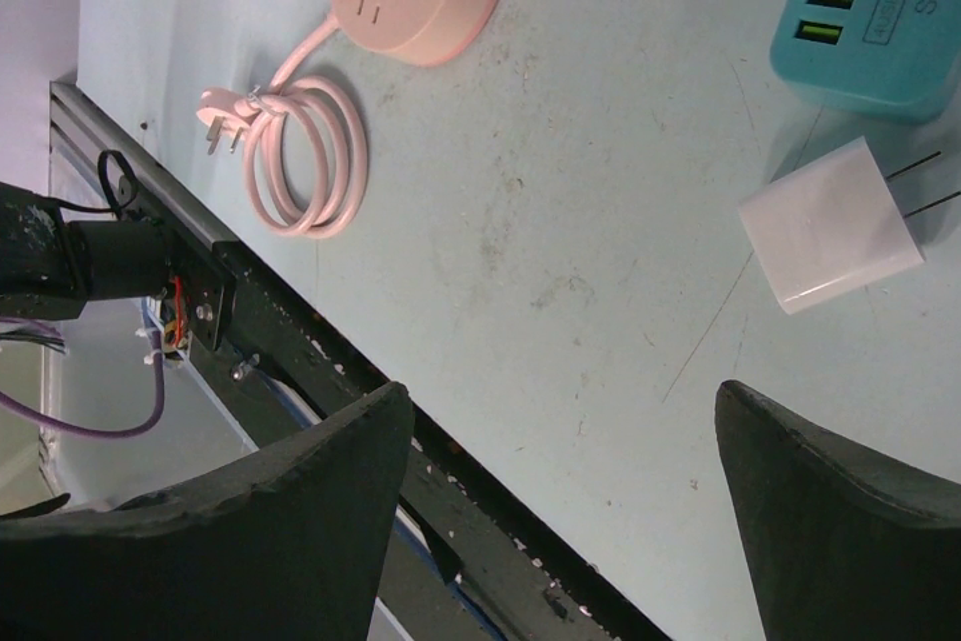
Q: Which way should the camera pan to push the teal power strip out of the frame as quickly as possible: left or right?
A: left
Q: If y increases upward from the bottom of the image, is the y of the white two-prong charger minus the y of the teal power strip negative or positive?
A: negative
